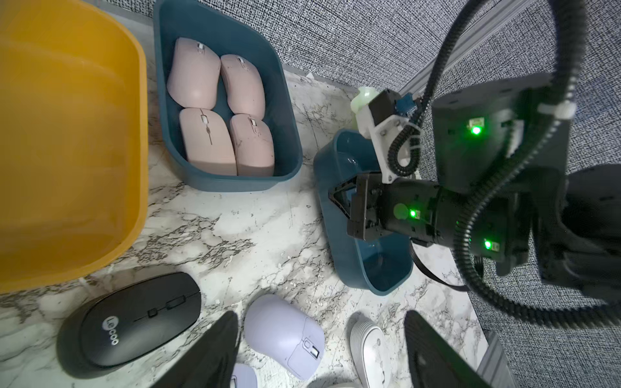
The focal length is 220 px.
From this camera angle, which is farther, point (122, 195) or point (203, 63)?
point (203, 63)

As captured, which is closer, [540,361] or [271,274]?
[271,274]

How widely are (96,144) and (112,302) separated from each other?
15.0cm

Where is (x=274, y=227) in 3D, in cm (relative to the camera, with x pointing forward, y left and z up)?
(31.0, 6.0, -4.1)

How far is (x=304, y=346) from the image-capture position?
0.24 metres

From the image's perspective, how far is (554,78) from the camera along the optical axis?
0.338 feet

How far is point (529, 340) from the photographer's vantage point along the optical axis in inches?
21.77

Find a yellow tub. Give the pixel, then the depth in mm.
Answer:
(67,134), 209 mm

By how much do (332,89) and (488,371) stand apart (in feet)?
2.41

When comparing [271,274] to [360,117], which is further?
[271,274]

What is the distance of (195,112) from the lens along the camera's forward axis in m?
0.27

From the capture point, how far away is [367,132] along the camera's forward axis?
0.23m

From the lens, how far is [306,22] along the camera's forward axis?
41.7 centimetres

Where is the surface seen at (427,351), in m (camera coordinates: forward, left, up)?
(0.071, -0.036, -0.047)

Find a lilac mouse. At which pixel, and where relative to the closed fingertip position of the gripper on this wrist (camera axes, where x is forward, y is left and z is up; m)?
[285,334], offset (0.142, 0.034, -0.089)

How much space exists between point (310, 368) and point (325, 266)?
4.89 inches

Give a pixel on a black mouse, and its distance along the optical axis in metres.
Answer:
[129,324], 0.173 metres

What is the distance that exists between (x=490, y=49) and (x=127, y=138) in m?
0.77

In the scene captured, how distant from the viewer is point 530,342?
55.2cm

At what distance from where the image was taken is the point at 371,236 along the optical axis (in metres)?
0.21
